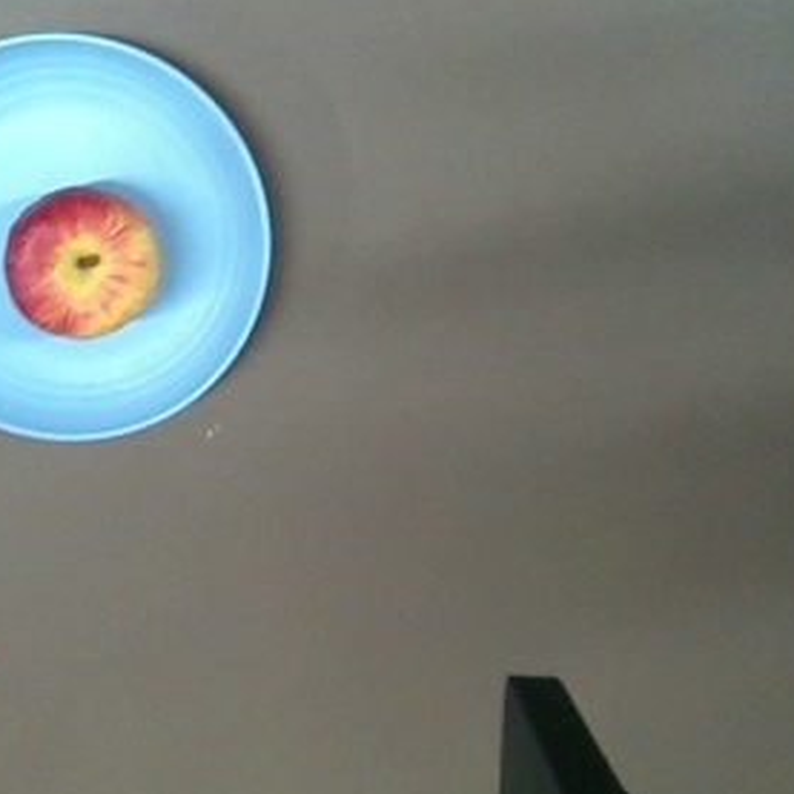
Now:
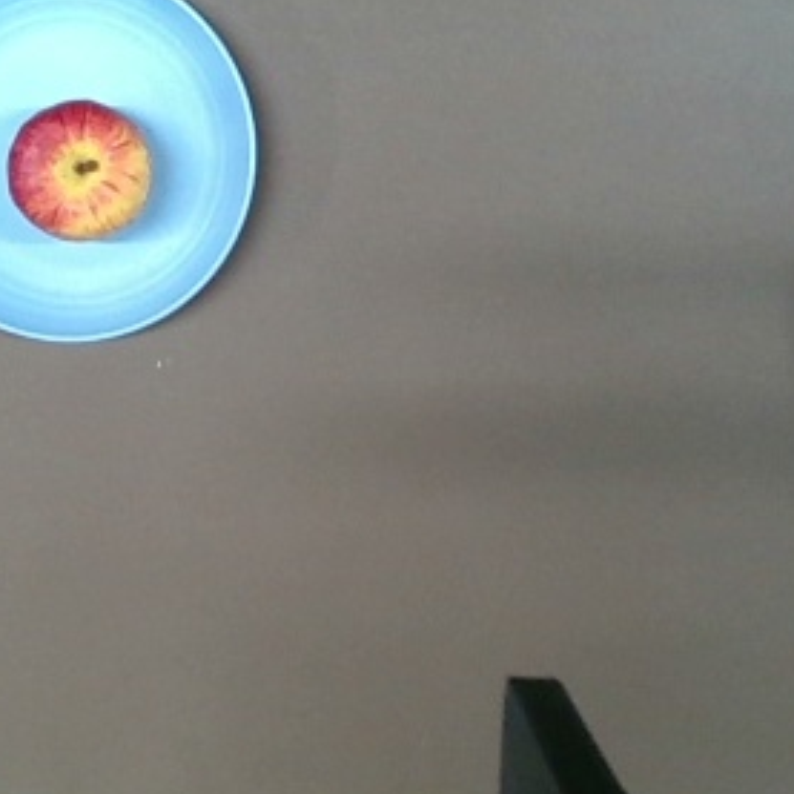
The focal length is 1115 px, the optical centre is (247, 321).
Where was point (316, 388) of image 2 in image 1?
[380, 426]
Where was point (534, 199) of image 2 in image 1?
[576, 182]
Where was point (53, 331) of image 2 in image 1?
[91, 428]
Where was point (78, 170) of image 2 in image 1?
[80, 267]
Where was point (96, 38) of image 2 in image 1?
[69, 112]
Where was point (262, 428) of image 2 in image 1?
[331, 478]
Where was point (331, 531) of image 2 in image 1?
[425, 568]
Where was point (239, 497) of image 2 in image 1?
[322, 552]
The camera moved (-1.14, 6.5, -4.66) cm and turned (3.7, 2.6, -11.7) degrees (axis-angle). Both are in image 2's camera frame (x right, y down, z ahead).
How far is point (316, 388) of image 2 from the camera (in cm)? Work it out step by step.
Same point in image 1: (380, 426)
Lens distortion: small
With the camera's turn undone = (380, 426) rotated by (-3.7, -2.6, 11.7) degrees = (299, 518)
Parallax in y = 518 - 388 = 130 px
Pixels from centre = 518 - 321 = 197 px
Depth = (focal length * move down - pixels from centre * move ahead) / parallax = (1115 * 6.5 - 197 * (-4.66)) / 130 = (7247.5 - (-918.02)) / 130 = 8165.52 / 130 = 62.8 cm
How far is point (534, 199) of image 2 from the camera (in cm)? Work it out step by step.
Same point in image 1: (576, 182)
Lens distortion: small
With the camera's turn undone = (576, 182) rotated by (-3.7, -2.6, 11.7) degrees = (534, 319)
Parallax in y = 319 - 199 = 120 px
Pixels from centre = 319 - 321 = -2 px
Depth = (focal length * move down - pixels from centre * move ahead) / parallax = (1115 * 6.5 - (-2) * (-4.66)) / 120 = (7247.5 - 9.32) / 120 = 7238.18 / 120 = 60.3 cm
